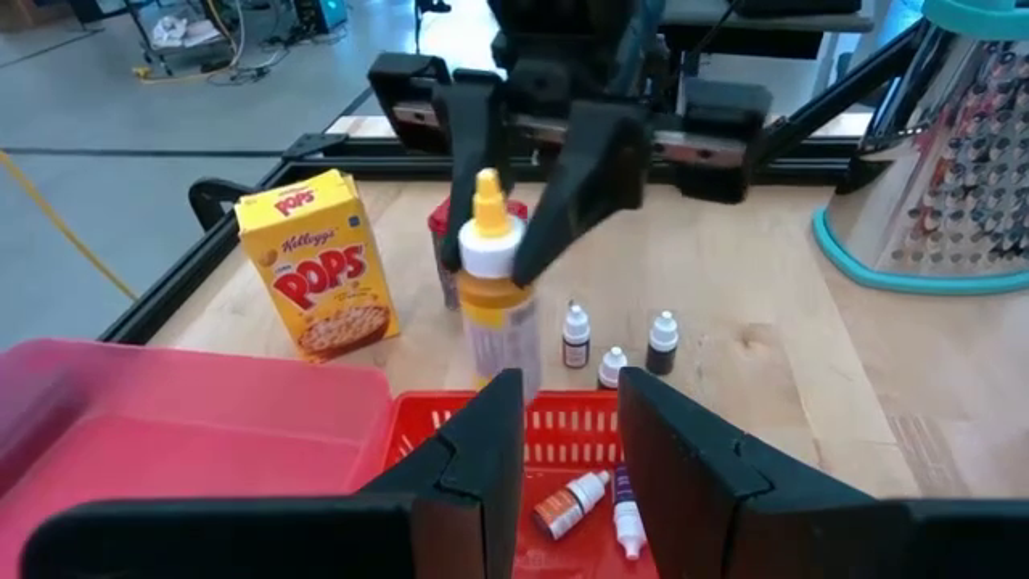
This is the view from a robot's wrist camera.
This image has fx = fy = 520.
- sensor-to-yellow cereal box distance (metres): 0.31
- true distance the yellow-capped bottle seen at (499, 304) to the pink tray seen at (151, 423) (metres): 0.29
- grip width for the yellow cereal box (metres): 0.07
